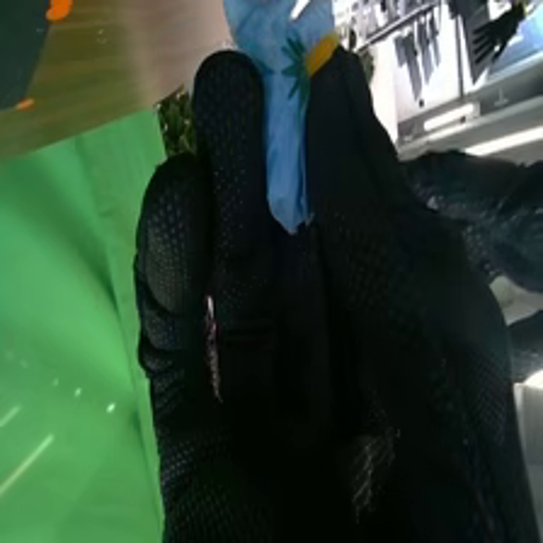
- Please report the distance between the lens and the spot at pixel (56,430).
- Estimated at 105.8 centimeters.
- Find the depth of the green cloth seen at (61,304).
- 110.1 centimeters.
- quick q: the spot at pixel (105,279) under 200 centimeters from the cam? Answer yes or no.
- yes
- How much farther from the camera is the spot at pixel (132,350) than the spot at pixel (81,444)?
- Close to 17.0 centimeters.
